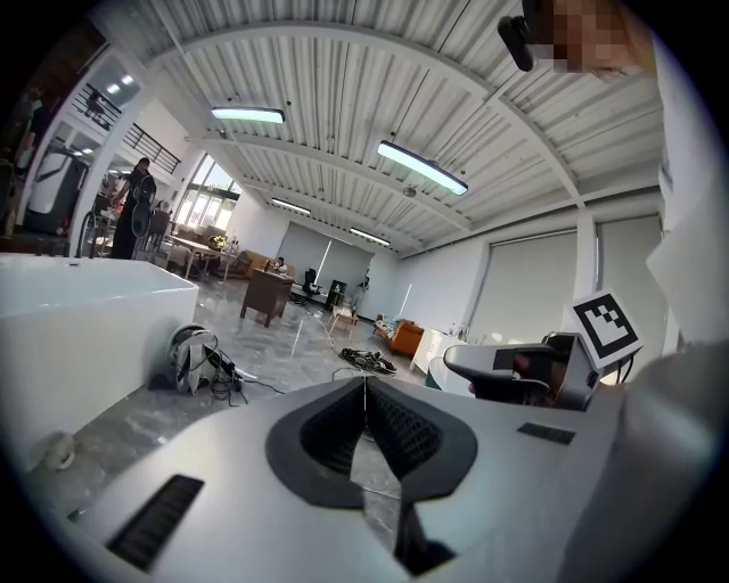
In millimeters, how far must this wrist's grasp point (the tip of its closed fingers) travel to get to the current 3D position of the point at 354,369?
2167

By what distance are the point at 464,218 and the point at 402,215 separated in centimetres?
141.0

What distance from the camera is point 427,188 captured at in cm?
246.9

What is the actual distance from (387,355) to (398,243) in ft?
10.79

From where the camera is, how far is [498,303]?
7.203 feet

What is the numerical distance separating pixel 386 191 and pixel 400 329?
8.783ft

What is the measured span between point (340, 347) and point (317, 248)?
3.20 metres

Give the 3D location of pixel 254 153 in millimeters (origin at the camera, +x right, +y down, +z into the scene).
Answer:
(-2212, -2877, 2612)

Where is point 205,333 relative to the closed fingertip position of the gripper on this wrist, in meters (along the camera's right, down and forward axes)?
(-0.940, 0.186, 0.693)

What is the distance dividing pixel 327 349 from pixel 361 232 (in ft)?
10.82

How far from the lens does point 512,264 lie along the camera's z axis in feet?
6.99

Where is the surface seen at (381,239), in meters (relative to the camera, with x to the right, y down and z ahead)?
(0.515, -1.480, 4.645)

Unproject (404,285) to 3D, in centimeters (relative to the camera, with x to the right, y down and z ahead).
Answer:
(127.0, -22.9, 505.7)

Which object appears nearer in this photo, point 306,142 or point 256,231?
point 306,142

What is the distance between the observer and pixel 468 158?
158.8cm

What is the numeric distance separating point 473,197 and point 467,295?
1.60 m

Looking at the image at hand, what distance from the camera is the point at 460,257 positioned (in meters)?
3.16

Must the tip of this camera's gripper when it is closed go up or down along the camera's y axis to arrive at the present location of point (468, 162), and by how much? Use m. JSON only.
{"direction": "up", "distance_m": 1.684}

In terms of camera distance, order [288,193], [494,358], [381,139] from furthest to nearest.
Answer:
[288,193]
[381,139]
[494,358]

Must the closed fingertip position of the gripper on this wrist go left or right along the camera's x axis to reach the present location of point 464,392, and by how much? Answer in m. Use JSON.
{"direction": "right", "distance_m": 0.752}

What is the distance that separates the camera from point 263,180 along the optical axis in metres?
3.78

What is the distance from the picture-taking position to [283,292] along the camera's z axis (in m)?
2.54

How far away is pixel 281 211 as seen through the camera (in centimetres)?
453.9

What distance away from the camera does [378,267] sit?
5.09 meters

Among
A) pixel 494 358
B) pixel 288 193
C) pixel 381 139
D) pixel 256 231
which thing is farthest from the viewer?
pixel 256 231

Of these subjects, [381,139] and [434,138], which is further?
[381,139]

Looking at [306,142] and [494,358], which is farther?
[306,142]
